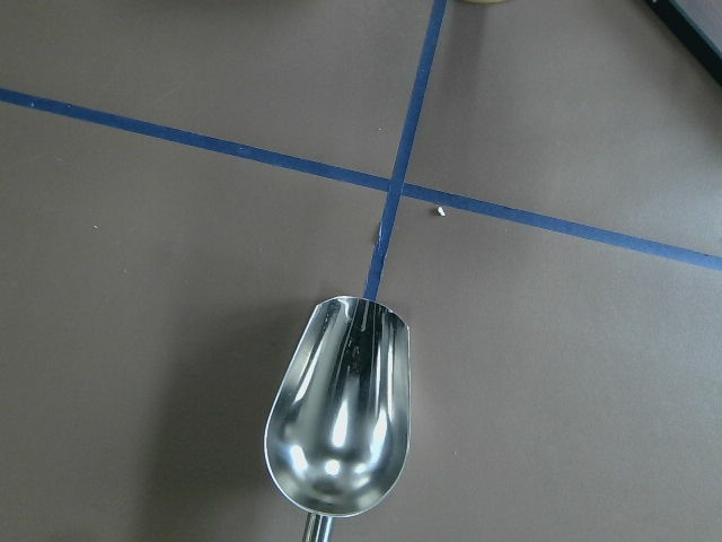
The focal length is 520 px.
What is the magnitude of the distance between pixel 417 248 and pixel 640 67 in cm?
23.1

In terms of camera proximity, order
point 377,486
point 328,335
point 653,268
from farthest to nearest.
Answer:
point 653,268 > point 328,335 > point 377,486

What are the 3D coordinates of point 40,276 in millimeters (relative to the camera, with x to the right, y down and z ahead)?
(-244, 5, 395)

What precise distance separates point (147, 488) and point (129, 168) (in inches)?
9.49

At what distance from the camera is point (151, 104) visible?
0.405 m

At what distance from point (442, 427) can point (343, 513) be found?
0.322 feet

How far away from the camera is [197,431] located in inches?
15.35

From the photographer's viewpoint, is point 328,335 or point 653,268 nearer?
point 328,335

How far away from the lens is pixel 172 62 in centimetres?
40.8

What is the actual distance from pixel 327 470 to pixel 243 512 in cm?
8.1

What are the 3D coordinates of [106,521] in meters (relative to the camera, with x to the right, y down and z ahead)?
(-0.189, 0.186, 0.384)

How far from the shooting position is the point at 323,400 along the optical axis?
0.369m

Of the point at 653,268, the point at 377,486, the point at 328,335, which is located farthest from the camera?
the point at 653,268

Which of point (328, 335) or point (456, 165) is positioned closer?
point (328, 335)

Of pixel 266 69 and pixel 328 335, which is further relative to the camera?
pixel 266 69

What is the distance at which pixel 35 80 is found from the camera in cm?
40.4

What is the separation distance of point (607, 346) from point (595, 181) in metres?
0.129

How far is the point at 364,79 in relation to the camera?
1.346 feet

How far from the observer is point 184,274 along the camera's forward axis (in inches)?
15.65

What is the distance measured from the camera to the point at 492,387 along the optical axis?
39.7 centimetres

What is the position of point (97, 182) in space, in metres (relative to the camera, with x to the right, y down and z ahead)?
(-0.203, -0.067, 0.400)

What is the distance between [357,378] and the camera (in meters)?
0.374

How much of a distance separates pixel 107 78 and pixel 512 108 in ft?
1.042
